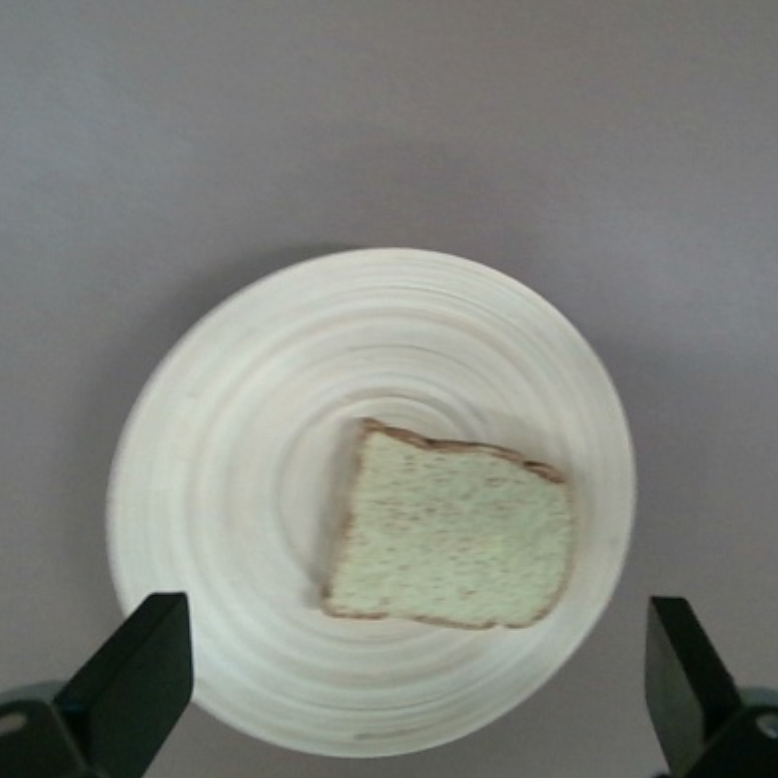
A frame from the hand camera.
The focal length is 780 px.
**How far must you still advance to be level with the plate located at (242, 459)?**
28.0 cm.

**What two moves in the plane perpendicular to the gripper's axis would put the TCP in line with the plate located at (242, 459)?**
Shift 12.0 cm to the left and 2.6 cm down.

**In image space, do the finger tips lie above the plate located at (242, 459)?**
No.

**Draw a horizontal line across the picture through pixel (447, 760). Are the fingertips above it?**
Yes.

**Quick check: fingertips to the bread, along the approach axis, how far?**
Estimated 29.9 cm.

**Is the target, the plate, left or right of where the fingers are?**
The plate? left.

